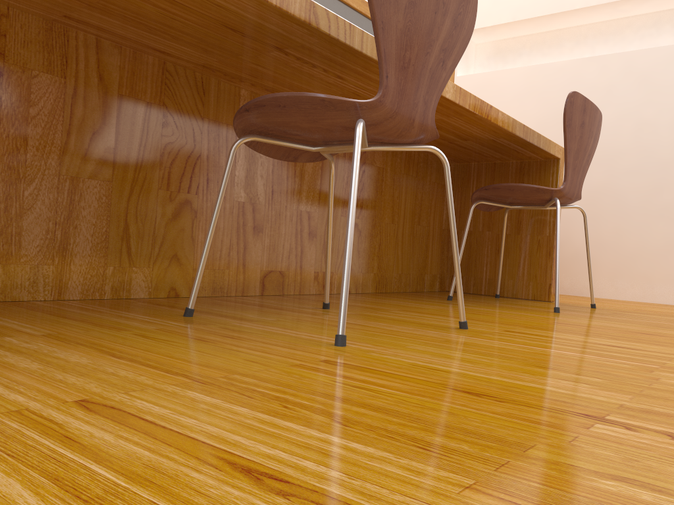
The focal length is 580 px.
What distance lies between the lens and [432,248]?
7.95 feet

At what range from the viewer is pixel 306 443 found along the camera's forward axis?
0.41 m

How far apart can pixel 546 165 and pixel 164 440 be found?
216 cm

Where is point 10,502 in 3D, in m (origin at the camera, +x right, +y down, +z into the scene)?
(-0.16, 0.13, 0.29)

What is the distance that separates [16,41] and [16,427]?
959 mm

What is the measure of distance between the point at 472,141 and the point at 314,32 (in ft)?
3.48

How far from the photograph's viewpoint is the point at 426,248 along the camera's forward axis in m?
2.38

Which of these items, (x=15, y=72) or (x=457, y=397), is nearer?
(x=457, y=397)

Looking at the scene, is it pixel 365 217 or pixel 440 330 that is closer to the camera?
pixel 440 330

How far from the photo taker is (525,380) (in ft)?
2.28

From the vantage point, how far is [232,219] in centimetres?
156

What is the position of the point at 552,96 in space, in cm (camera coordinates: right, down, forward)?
(113, -82, 305)

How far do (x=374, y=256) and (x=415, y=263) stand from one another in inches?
11.4

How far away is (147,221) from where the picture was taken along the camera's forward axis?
1354mm

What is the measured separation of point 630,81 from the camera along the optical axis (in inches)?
111

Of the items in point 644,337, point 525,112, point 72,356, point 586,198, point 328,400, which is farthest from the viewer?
point 525,112

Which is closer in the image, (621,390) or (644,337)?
(621,390)

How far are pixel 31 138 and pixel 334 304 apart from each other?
793 millimetres

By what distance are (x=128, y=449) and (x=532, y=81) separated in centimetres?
316

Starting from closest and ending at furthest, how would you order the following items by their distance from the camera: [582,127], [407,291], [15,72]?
[15,72], [582,127], [407,291]

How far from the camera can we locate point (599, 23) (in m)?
3.13

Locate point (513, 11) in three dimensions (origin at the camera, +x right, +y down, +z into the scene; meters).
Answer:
(0.97, -1.32, 3.20)

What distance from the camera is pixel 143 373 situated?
0.60 m
